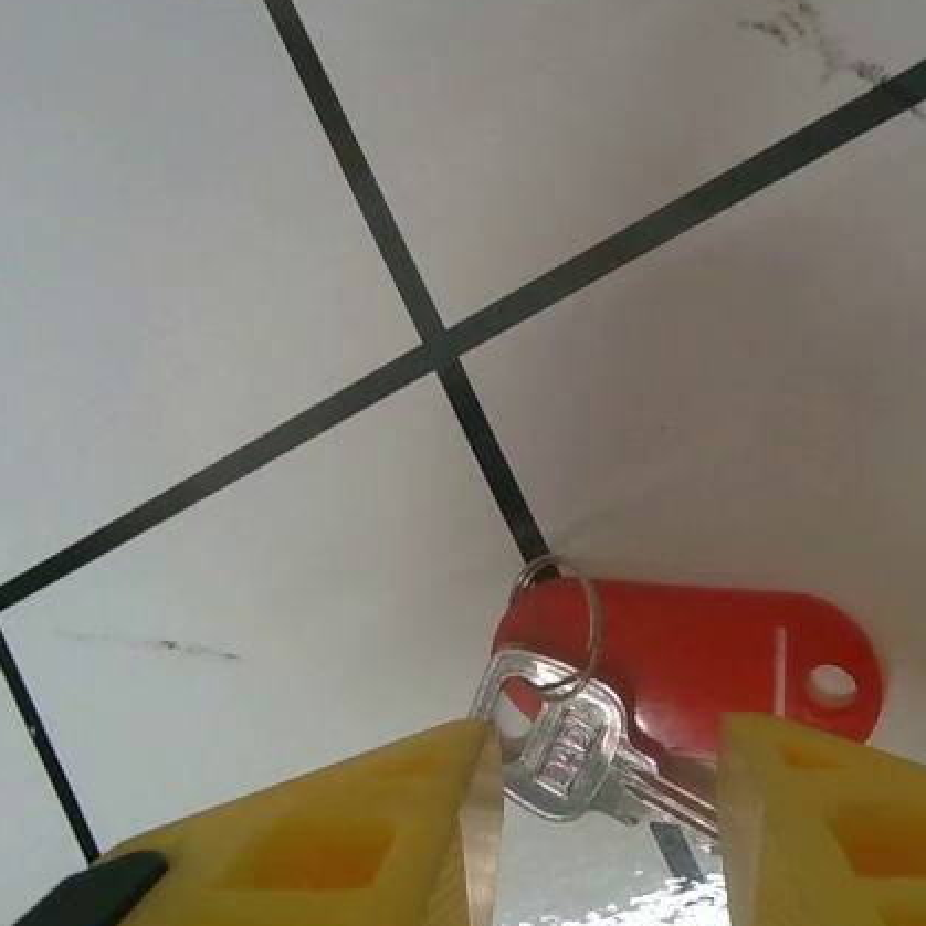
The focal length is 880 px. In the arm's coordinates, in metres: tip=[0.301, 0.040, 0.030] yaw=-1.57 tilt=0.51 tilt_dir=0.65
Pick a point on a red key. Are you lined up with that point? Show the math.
Red key: at (661, 695)
Spot straight below the gripper: (650, 703)
Gap right in the picture ~ 0.001 m
Gap up in the picture ~ 0.001 m
Picture right, in the arm's axes = (cos(yaw), sin(yaw)) = (cos(-1.57), sin(-1.57)) = (0.001, -1.000)
Picture up, in the arm's axes = (-sin(yaw), cos(yaw)) = (1.000, 0.001)
Move = gap right * picture right + gap up * picture up = 0.001 * (0.001, -1.000) + 0.001 * (1.000, 0.001) = (0.001, -0.001) m
Goal = tip + move = (0.301, 0.040) + (0.001, -0.001) = (0.302, 0.039) m
Length of the move = sqrt(0.001**2 + (-0.001)**2) = 0.001 m
Lined up (within 0.02 m)? 0.001 < 0.02, so yes
